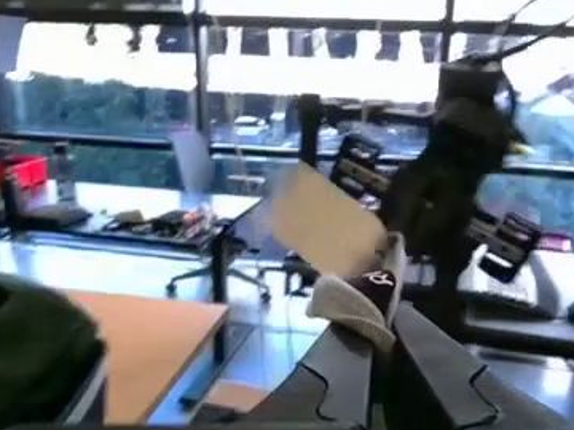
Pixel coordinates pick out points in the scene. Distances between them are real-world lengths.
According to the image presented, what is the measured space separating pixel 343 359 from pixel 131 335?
3.840 ft

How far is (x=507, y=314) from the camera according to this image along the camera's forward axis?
3.696 feet

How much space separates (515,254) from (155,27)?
345.2 cm

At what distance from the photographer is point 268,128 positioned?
3.484m

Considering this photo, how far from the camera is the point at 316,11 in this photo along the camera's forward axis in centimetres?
326.9

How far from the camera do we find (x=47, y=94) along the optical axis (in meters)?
3.695

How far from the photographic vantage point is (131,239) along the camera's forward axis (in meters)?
2.207

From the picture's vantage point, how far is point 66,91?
3671 millimetres

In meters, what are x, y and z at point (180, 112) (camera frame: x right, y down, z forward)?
(-0.703, -0.687, 3.566)

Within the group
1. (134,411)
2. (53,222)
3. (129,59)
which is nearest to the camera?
(134,411)

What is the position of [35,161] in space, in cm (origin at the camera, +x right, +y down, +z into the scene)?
(-126.9, -26.8, 273.5)

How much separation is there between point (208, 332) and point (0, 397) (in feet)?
2.192

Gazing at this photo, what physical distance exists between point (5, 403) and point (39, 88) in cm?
361.2

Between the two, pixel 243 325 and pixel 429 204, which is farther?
pixel 243 325

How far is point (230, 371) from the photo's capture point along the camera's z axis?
249.3 centimetres

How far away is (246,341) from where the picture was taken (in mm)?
2780

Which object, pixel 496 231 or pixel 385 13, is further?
pixel 385 13

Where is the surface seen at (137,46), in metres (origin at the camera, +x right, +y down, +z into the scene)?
(-0.969, -1.101, 3.513)

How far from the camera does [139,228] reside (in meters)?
2.281

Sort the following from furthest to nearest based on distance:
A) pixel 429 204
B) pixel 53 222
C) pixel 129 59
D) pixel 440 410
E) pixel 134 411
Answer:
pixel 129 59
pixel 53 222
pixel 134 411
pixel 429 204
pixel 440 410

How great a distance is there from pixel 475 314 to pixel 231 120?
266.7 cm

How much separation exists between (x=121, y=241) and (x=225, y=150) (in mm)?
1493

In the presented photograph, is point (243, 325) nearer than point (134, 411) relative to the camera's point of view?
No
